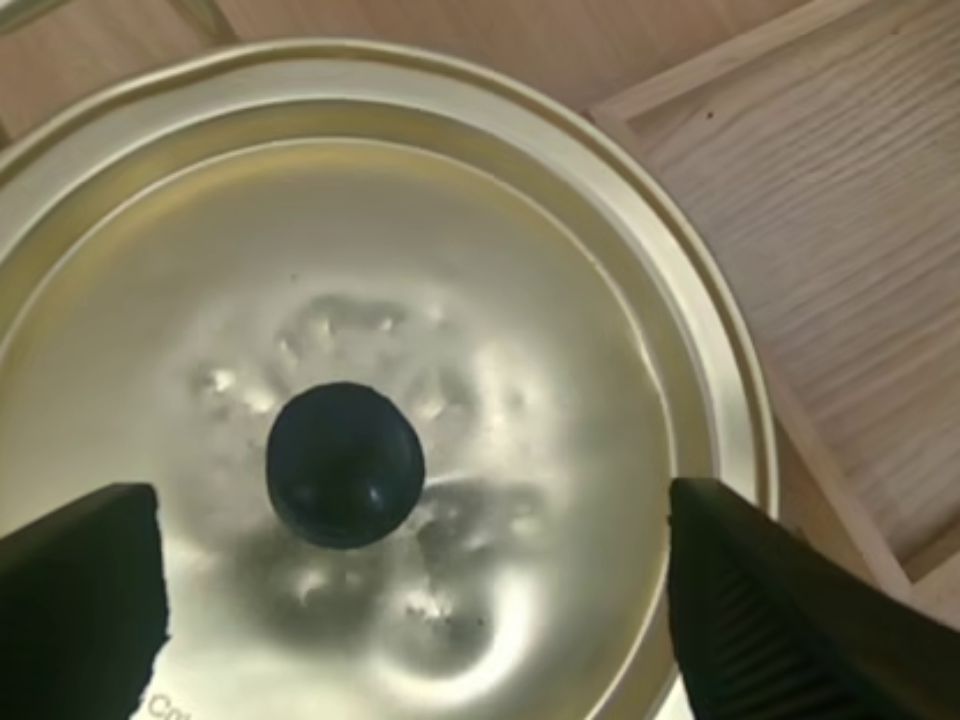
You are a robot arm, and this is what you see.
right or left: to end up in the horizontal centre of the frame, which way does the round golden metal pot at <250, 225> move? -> right
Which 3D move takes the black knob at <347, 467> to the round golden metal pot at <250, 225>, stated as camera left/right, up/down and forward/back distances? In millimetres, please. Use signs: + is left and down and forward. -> 25, -40, 35
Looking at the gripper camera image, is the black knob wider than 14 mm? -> Yes.
